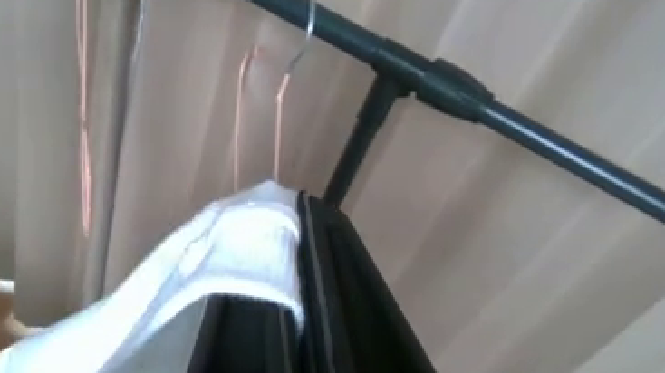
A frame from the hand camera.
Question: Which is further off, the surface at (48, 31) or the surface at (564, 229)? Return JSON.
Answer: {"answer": "surface at (48, 31)"}

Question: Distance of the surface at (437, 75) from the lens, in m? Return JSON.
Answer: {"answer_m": 0.432}

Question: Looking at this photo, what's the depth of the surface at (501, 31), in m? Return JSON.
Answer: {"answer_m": 0.665}

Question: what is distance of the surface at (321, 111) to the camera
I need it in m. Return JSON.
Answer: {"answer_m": 0.811}

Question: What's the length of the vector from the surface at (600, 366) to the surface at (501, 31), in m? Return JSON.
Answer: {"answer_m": 0.477}

